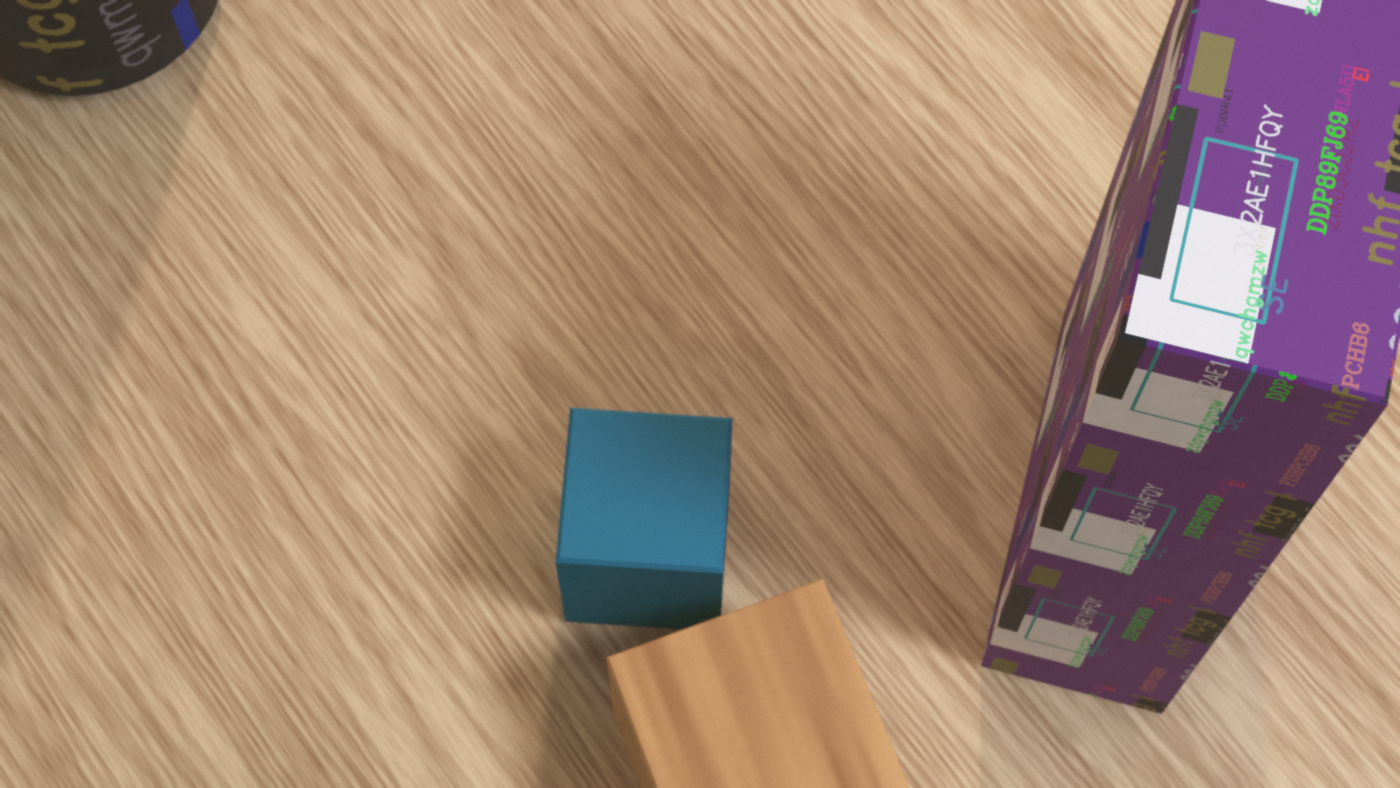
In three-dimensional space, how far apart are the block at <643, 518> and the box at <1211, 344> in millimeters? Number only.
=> 163
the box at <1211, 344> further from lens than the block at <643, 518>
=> Nope
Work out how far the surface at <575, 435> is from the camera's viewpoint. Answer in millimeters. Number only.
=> 489
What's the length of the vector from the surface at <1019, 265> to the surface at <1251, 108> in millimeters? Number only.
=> 190
